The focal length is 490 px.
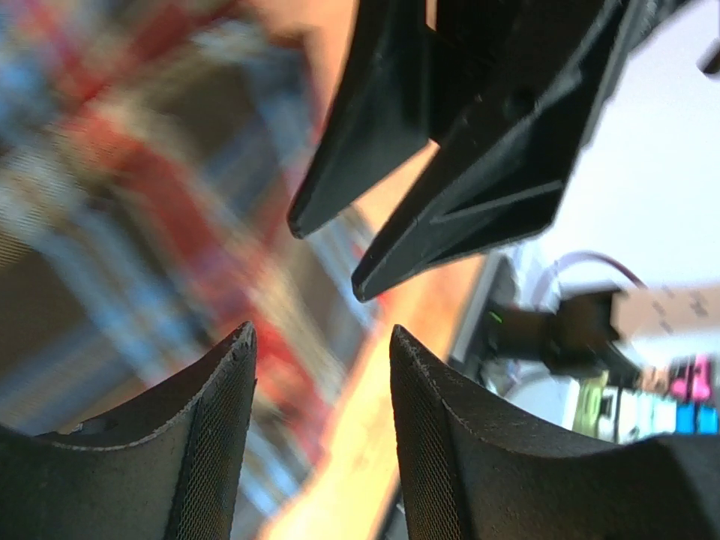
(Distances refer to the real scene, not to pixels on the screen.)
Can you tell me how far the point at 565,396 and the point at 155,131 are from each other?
938mm

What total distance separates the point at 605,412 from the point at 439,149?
4.18 metres

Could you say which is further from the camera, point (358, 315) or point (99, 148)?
point (358, 315)

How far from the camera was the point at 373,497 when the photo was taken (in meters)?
0.37

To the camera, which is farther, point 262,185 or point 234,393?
point 262,185

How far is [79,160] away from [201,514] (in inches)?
5.69

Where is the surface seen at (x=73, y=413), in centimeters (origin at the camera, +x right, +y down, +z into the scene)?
(-10.9, 5.5, 17.5)

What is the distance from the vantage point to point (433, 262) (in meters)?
0.18

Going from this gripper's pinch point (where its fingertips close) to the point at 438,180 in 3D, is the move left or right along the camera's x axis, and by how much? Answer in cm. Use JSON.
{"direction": "right", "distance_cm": 3.7}

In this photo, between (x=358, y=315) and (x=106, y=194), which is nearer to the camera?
(x=106, y=194)

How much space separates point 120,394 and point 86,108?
0.368 feet

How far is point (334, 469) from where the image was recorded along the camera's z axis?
32.7cm

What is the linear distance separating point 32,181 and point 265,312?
10.5 cm

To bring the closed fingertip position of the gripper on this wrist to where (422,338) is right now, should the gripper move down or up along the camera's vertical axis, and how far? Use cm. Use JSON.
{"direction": "down", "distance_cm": 4.1}

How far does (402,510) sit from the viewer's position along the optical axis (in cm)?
41.2

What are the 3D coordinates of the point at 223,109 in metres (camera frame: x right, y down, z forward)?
(-0.059, -0.068, 0.204)

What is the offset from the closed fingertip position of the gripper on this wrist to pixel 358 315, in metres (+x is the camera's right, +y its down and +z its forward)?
(0.011, 0.008, 0.155)

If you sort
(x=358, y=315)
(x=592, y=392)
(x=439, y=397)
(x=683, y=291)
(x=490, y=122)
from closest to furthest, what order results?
(x=439, y=397), (x=490, y=122), (x=358, y=315), (x=683, y=291), (x=592, y=392)

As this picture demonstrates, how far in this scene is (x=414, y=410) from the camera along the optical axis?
0.11 m

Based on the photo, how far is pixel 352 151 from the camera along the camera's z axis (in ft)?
0.61

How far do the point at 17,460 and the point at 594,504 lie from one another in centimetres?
4.9

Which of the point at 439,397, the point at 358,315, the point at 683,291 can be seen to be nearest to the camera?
the point at 439,397

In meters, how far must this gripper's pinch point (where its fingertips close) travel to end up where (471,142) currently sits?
0.07

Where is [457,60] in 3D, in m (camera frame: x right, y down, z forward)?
(0.033, -0.073, 0.172)

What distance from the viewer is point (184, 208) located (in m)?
0.19

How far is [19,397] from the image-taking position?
0.16m

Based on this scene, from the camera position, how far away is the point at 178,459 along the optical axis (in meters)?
0.07
